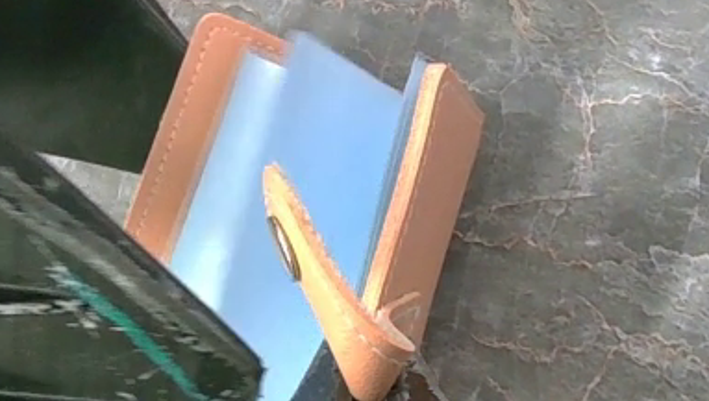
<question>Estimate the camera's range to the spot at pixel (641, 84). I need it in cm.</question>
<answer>20.1 cm</answer>
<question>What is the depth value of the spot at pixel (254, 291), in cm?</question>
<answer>19.9 cm</answer>
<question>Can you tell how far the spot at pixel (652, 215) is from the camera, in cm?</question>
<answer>19.0 cm</answer>
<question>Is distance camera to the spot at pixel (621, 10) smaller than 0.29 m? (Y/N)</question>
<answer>Y</answer>
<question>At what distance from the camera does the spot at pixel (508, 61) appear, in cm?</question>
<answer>22.2 cm</answer>
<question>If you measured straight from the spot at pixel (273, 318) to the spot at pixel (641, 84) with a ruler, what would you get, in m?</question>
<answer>0.109 m</answer>
